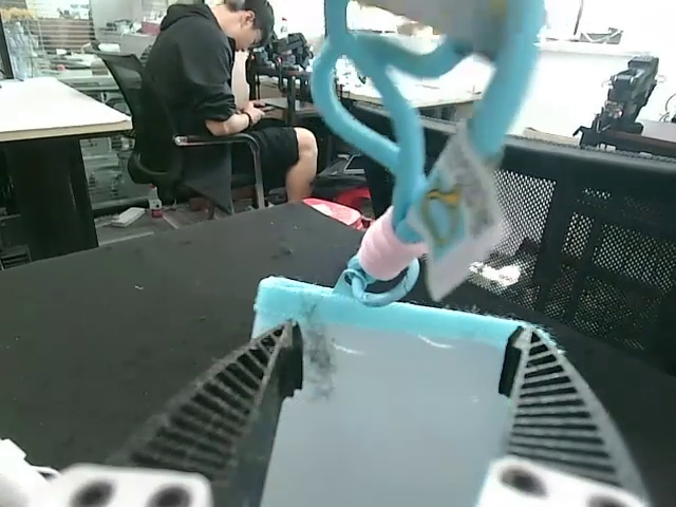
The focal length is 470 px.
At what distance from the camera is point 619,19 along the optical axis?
1863mm

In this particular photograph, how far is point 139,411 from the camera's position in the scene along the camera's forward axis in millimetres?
371

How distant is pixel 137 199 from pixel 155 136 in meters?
0.576

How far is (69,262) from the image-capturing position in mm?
564

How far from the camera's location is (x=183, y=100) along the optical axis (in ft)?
5.104

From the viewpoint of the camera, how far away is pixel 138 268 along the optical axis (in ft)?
1.818

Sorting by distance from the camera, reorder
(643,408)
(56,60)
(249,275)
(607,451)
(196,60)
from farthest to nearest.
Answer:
1. (56,60)
2. (196,60)
3. (249,275)
4. (643,408)
5. (607,451)

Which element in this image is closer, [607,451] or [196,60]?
[607,451]

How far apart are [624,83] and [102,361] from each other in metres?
1.137

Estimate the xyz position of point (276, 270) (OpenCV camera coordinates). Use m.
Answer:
(-0.083, 0.020, 0.563)

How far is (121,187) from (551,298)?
7.047 ft

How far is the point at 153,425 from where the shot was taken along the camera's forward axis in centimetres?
9.0

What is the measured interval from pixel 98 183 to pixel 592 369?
2.327m

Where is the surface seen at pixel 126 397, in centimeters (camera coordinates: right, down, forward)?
(-17.6, 11.5, 38.3)

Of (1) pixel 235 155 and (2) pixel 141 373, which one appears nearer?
(2) pixel 141 373

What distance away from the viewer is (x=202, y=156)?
1.670 metres

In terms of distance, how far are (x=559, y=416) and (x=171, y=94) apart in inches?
65.94

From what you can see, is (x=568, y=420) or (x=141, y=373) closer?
(x=568, y=420)

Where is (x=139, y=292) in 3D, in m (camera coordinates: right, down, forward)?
(-0.221, 0.041, 0.513)

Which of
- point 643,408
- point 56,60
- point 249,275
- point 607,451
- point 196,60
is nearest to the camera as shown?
point 607,451

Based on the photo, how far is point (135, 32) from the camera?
2.516 metres

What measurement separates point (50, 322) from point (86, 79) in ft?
7.445

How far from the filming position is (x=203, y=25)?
4.974 feet
